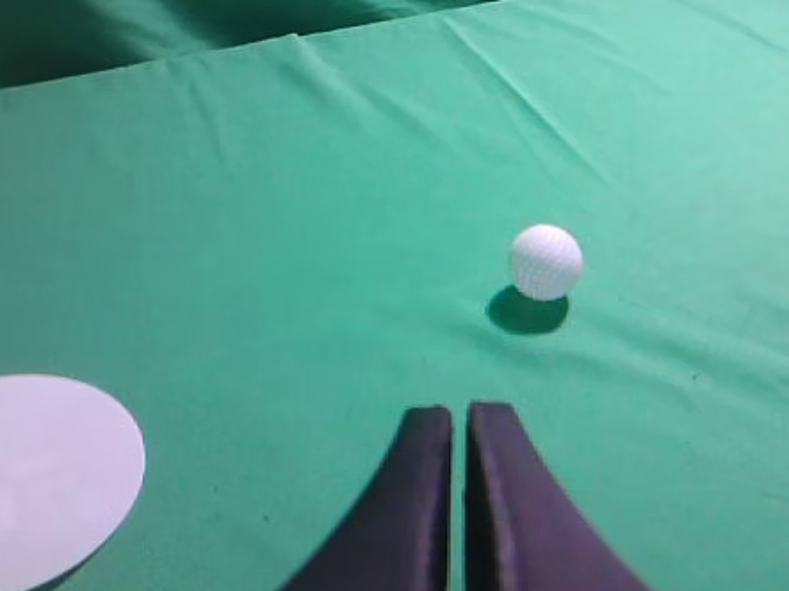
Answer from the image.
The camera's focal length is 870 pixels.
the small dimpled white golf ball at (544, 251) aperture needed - 3.6 cm
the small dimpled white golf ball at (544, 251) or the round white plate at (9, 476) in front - the round white plate
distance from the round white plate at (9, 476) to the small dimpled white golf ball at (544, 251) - 26.5 cm
